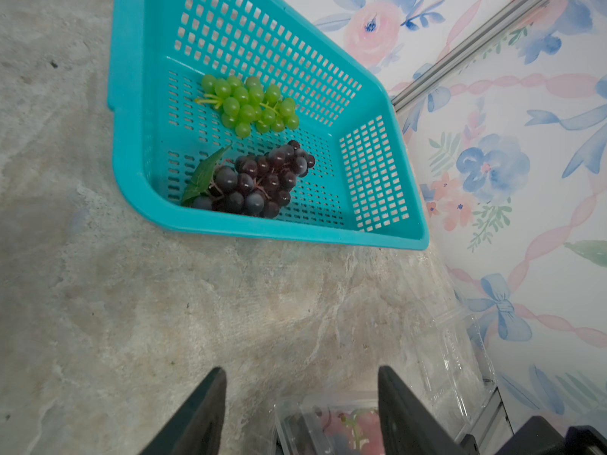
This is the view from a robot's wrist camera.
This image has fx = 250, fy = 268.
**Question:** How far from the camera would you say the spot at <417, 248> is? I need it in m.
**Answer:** 0.312

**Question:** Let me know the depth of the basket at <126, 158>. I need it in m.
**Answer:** 0.132

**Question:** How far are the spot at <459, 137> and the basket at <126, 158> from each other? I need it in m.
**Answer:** 0.739

